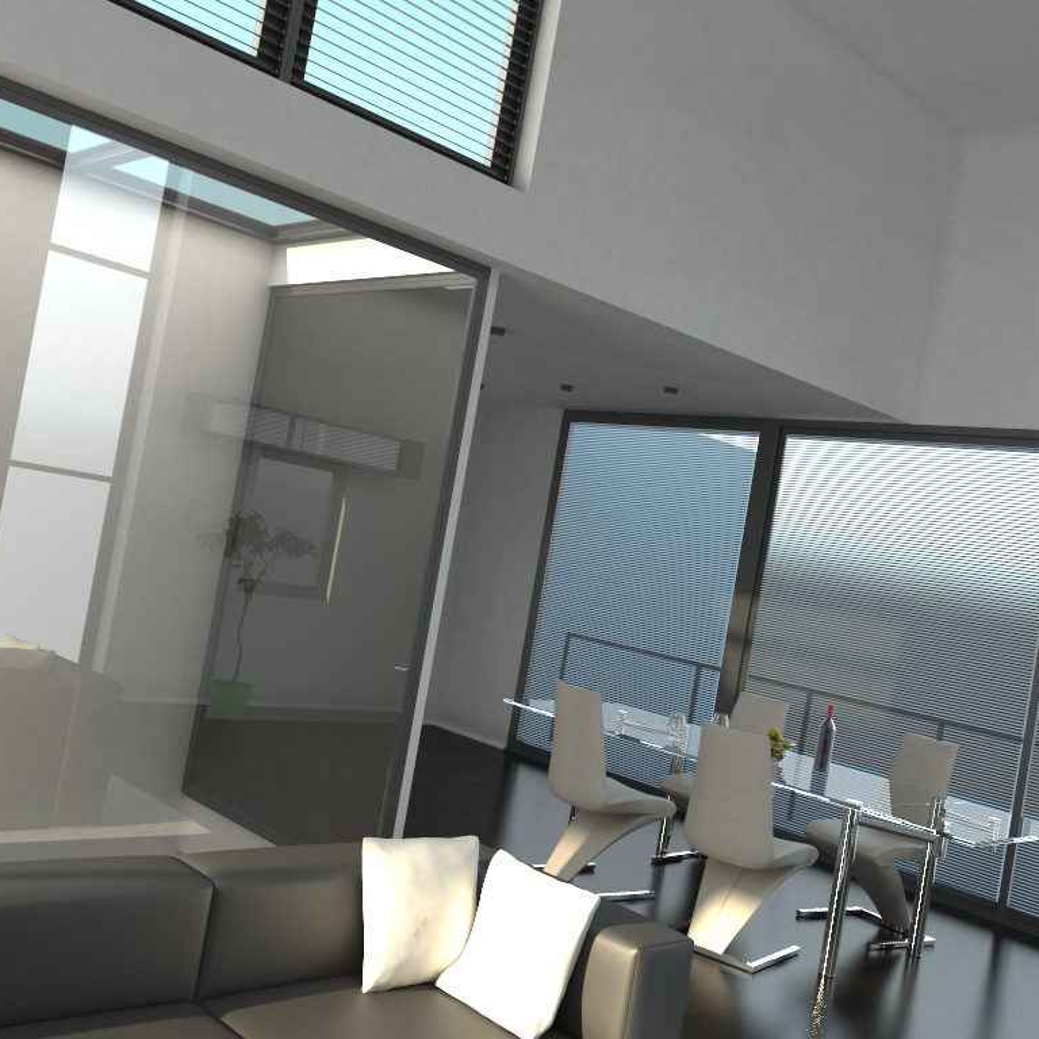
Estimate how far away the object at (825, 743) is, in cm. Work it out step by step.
Opposite edges: (831, 703), (819, 772)
Real size: about 33.8 cm
Size in the image = sqrt((831 - 819)^2 + (772 - 703)^2) = 70 px
Focal length: about 1200 px
Depth = focal length * real size / size in the image = 1200 * 33.8 / 70 = 579.4 cm
